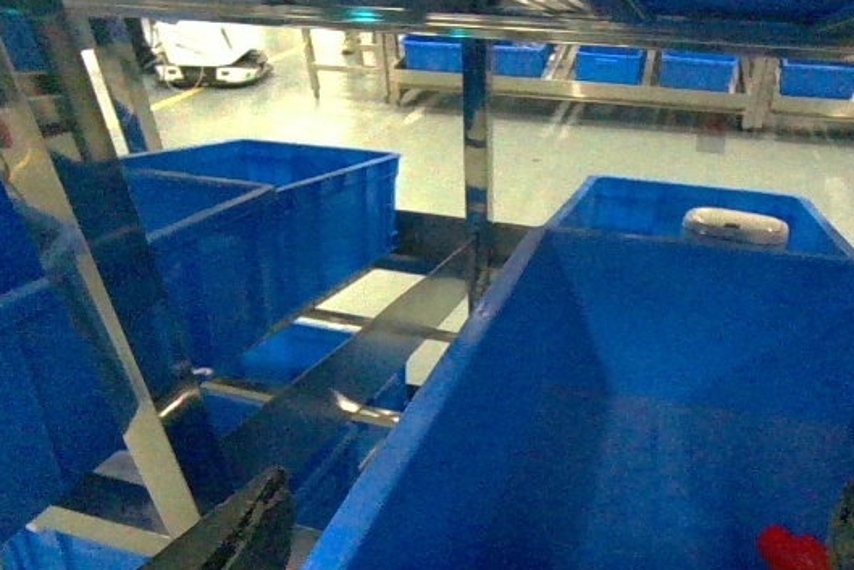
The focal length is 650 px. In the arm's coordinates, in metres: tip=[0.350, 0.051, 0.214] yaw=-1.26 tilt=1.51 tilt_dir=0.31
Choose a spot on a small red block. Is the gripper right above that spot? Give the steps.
Small red block: at (798, 567)
Spot straight below the gripper: below the picture
Error right in the picture: about 0.184 m
Error up in the picture: about 0.201 m
Picture right, in the arm's axes = (cos(yaw), sin(yaw)) = (cos(-1.26), sin(-1.26)) = (0.306, -0.952)
Picture up, in the arm's axes = (-sin(yaw), cos(yaw)) = (0.952, 0.306)
Move = error right * picture right + error up * picture up = 0.184 * (0.306, -0.952) + 0.201 * (0.952, 0.306) = (0.248, -0.114) m
New position = tip + move = (0.350, 0.051) + (0.248, -0.114) = (0.598, -0.063) m
Distance to move = sqrt(0.248^2 + (-0.114)^2) = 0.273 m
Lined up (within 0.02 m)? 0.273 >= 0.02, so no
